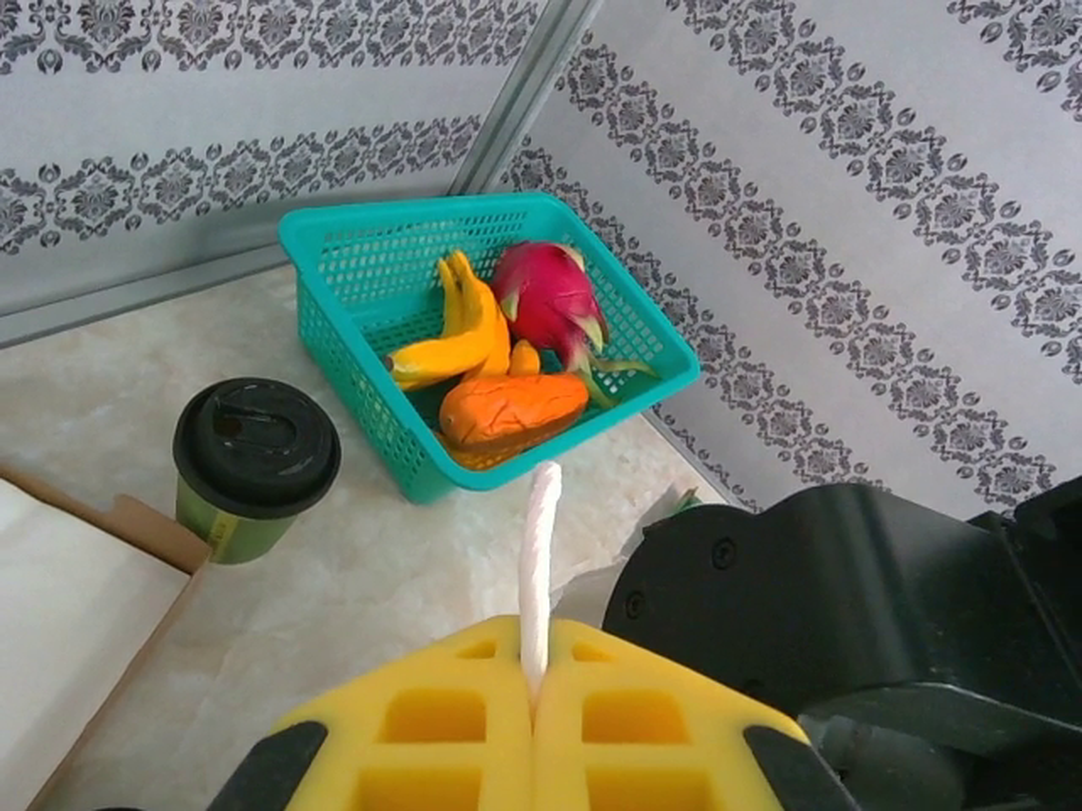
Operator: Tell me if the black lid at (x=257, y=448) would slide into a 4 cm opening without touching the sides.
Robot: No.
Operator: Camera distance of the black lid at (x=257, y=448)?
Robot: 36 cm.
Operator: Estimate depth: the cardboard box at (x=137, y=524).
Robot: 38 cm.
